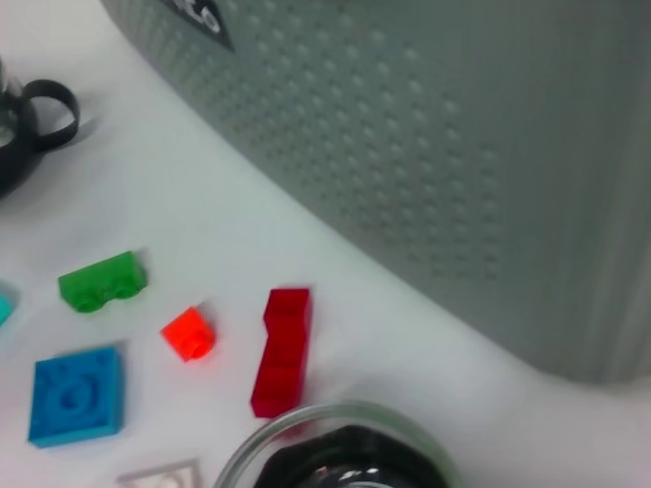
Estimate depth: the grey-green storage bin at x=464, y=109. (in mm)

174 mm

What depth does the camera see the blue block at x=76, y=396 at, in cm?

29.2 cm

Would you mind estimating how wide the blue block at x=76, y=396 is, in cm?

3.4 cm

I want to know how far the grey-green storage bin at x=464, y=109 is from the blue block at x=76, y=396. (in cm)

19.2 cm

